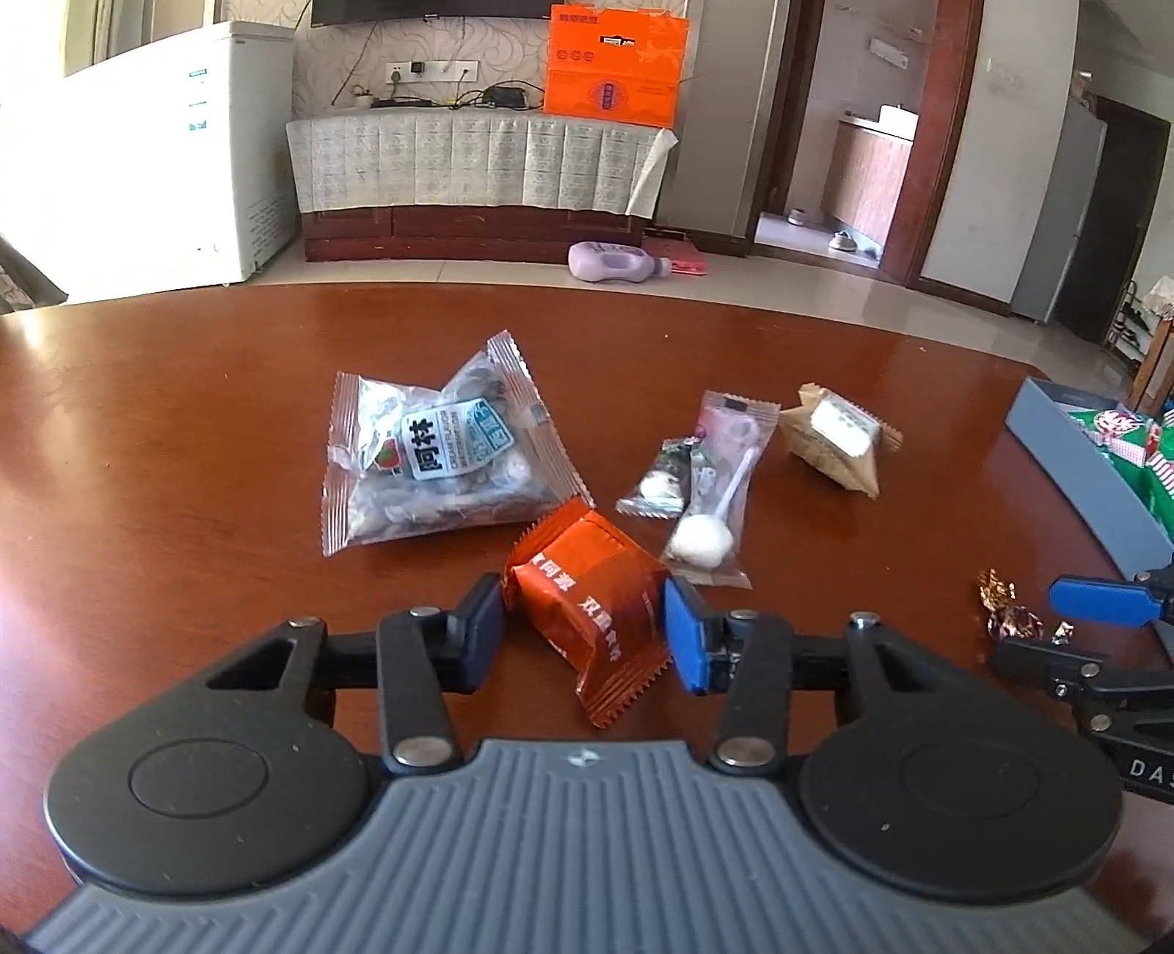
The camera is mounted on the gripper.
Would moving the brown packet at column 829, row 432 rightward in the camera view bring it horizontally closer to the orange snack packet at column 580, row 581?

No.

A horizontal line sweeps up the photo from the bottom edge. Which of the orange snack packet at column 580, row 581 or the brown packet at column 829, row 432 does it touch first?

The orange snack packet.

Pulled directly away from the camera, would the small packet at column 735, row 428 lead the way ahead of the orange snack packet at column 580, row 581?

Yes.

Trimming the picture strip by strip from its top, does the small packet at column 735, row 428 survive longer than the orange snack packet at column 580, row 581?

No.

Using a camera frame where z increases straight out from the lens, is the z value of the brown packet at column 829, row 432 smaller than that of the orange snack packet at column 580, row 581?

No.

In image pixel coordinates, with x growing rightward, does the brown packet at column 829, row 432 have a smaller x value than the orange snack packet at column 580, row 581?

No.

